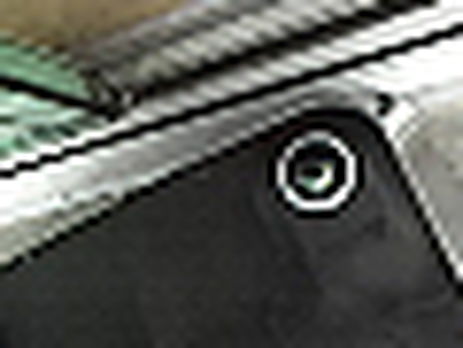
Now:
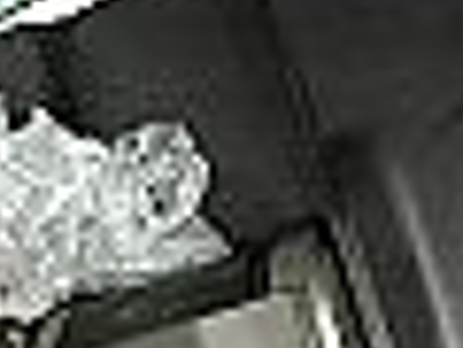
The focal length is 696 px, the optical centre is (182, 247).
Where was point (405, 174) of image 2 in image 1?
out of view
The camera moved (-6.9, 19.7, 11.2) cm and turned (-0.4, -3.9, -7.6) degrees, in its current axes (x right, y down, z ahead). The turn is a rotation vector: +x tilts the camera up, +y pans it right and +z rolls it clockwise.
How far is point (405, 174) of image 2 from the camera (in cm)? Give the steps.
Match in image 1: out of view, so can't triangulate
Depth ≈ 40.1 cm
